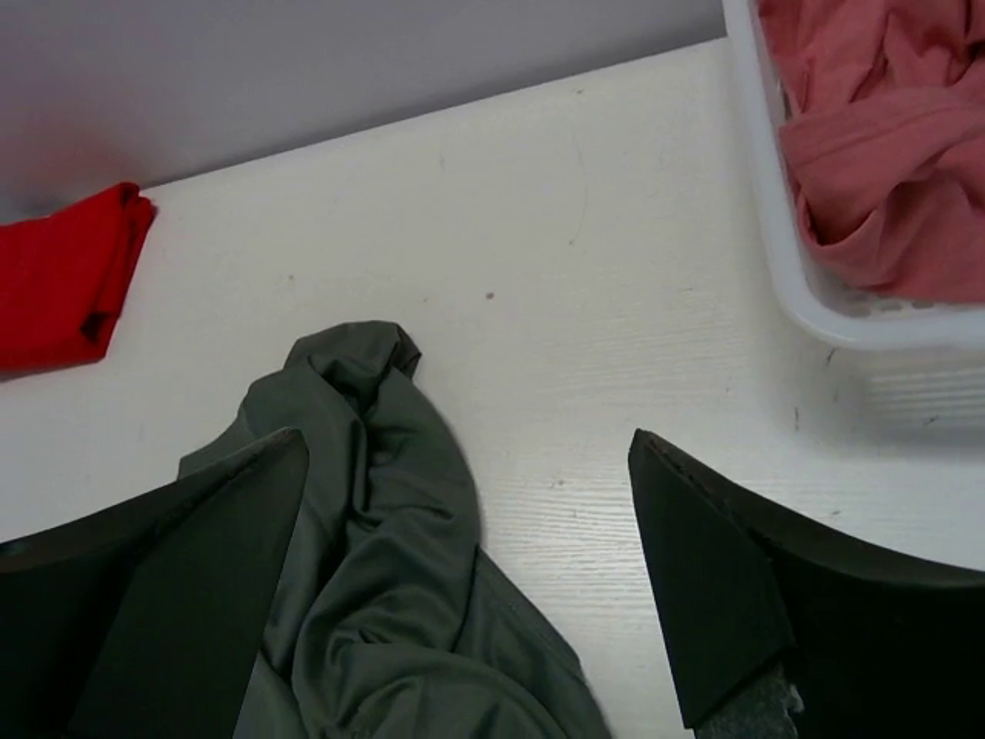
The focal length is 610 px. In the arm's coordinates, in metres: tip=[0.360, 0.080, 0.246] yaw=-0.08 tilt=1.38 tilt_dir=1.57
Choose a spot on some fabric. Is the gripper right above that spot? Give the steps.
Fabric: pixel (884, 76)
Where the gripper would land: (634, 584)
Gap right in the image ≈ 0.196 m
Gap up in the image ≈ 0.295 m
Image right, in the arm's axes = (cos(yaw), sin(yaw)) = (cos(-0.08), sin(-0.08)) = (0.997, -0.080)
Image up, in the arm's axes = (-sin(yaw), cos(yaw)) = (0.080, 0.997)
Move = gap right × image right + gap up × image up = 0.196 × (0.997, -0.080) + 0.295 × (0.080, 0.997) = (0.219, 0.278) m
New position = tip + move = (0.360, 0.080) + (0.219, 0.278) = (0.579, 0.358) m
Length of the move = √(0.219² + 0.278²) = 0.354 m
Lined up (within 0.02 m)? 0.354 ≥ 0.02, so no
